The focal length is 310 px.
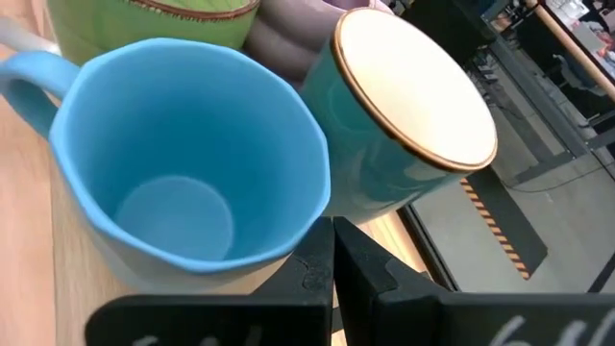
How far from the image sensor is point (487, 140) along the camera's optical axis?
0.462 ft

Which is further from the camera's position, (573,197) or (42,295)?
(573,197)

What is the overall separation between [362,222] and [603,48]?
3.312 metres

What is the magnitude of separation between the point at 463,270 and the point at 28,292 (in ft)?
6.993

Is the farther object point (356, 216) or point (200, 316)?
point (356, 216)

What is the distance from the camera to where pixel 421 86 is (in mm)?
142

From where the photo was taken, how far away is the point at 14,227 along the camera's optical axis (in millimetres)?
262

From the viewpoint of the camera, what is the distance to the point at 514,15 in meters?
2.644

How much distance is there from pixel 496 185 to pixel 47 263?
297.9cm

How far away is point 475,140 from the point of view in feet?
0.450

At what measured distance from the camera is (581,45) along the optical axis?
243.4 centimetres

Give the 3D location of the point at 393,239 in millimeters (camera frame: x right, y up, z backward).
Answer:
(127, -93, -445)

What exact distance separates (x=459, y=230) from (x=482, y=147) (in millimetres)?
2226

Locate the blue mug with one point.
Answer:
(187, 173)

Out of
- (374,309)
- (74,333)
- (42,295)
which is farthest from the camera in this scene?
(42,295)

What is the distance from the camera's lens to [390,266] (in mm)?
69

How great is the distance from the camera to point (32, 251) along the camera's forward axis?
10.18 inches

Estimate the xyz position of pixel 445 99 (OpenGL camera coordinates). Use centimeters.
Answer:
(6.6, 3.5, -14.5)
